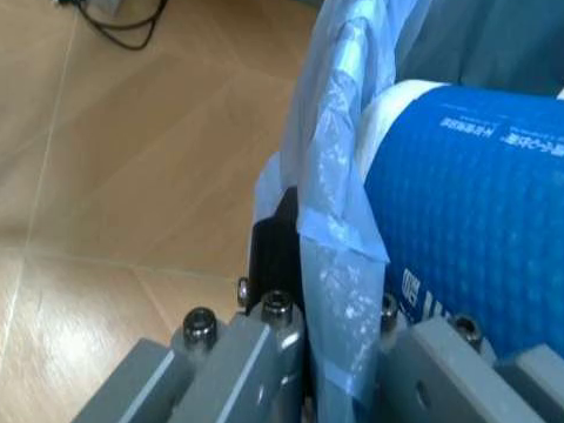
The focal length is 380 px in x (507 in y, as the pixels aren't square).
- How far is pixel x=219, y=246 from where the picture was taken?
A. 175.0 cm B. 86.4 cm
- B.
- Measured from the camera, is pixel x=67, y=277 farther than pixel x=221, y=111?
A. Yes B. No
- B.
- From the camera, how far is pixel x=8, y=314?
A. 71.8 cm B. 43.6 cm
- A.
